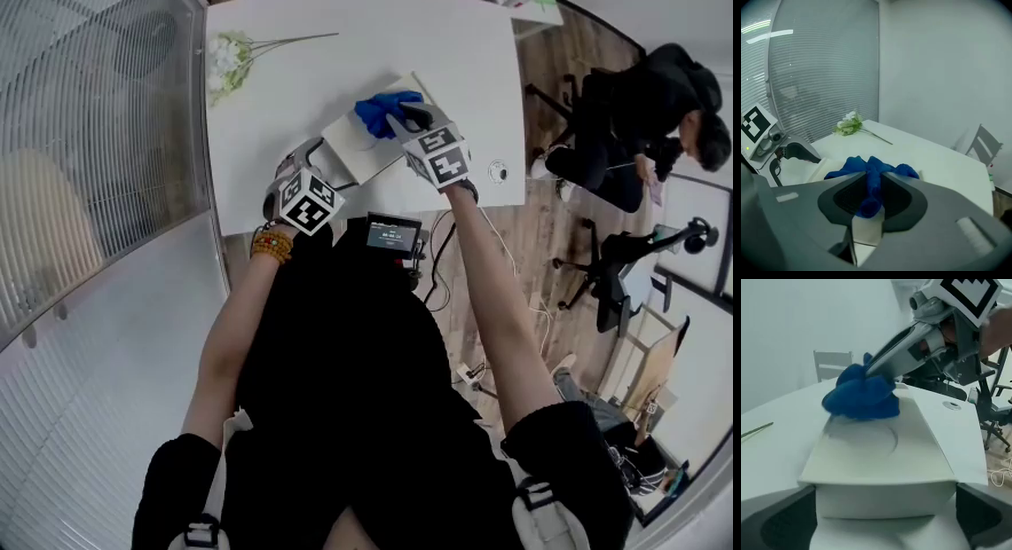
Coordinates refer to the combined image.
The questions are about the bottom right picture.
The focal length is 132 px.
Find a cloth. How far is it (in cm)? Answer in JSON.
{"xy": [859, 397], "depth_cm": 15.7}
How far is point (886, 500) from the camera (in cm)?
11.1
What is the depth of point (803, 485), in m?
0.10
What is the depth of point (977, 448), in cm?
26.0
